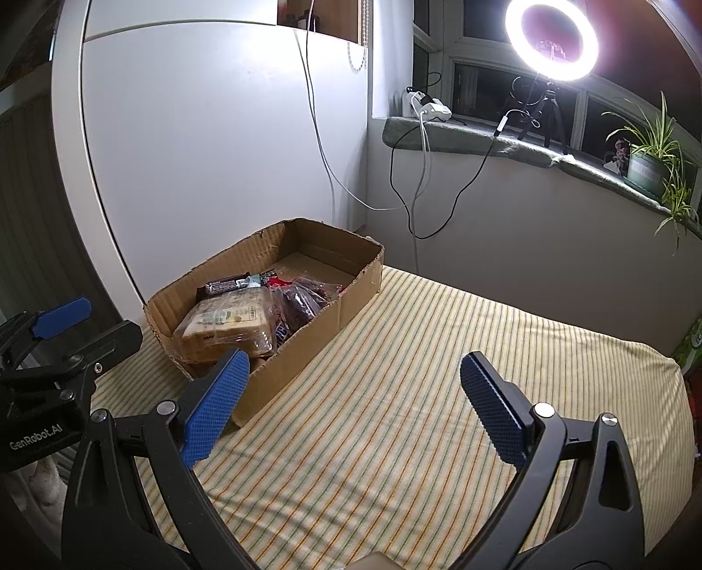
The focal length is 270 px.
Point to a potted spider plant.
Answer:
(649, 162)

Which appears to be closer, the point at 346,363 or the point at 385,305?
the point at 346,363

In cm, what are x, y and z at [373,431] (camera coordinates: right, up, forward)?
(1.8, -13.5, 20.8)

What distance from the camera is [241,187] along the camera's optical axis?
0.389 meters

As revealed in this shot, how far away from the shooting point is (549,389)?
0.727ft

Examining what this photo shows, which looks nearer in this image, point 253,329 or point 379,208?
point 253,329

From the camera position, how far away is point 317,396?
237 millimetres

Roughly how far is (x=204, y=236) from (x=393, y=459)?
375 mm

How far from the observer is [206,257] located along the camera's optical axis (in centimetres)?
37.3

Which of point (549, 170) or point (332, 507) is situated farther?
point (549, 170)

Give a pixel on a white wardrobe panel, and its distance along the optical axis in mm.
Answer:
[219, 153], 327 mm

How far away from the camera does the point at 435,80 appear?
3.307ft

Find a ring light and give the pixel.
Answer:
(551,42)

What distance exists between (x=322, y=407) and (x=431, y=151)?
0.589m

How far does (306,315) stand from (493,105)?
4.581ft

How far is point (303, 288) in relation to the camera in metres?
0.302

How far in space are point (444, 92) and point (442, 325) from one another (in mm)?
1258

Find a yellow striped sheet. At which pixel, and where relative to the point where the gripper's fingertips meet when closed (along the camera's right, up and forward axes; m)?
(417, 394), offset (0.061, -0.077, 0.109)

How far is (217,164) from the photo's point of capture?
333 millimetres

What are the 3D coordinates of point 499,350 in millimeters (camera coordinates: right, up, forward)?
(170, -86, 274)

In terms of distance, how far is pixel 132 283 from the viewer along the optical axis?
0.874 feet
